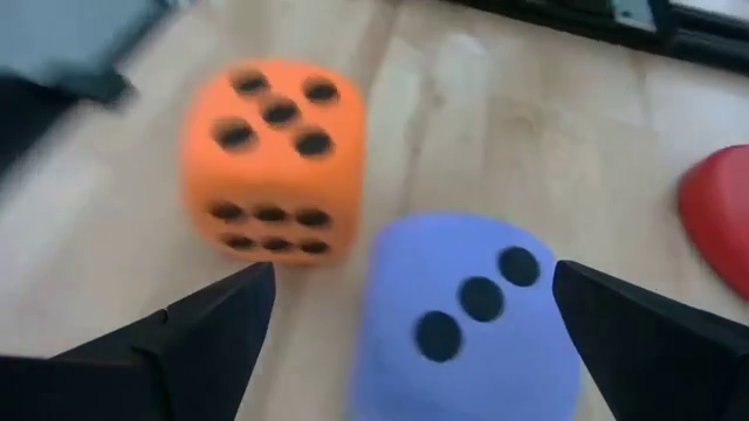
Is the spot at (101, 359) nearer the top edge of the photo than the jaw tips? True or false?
false
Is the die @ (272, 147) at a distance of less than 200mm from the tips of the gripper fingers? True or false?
true
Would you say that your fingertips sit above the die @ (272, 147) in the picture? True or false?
false
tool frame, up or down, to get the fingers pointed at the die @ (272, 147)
up
